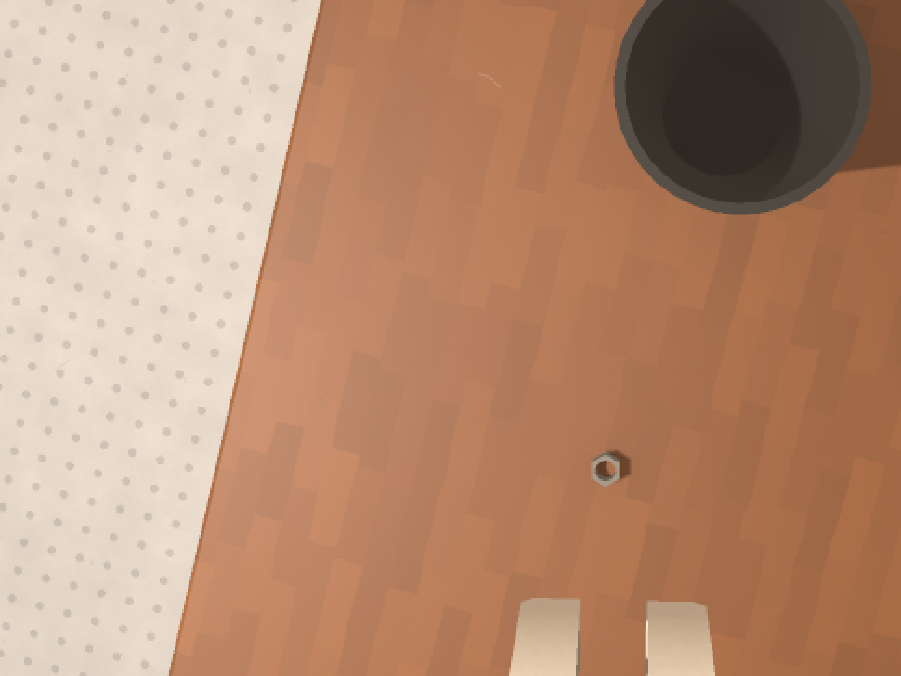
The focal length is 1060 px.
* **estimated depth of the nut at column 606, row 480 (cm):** 36.7
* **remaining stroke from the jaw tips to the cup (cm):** 25.7
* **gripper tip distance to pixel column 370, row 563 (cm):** 28.0
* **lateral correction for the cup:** right
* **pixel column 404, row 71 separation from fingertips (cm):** 28.0
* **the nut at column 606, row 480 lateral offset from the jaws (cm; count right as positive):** -0.4
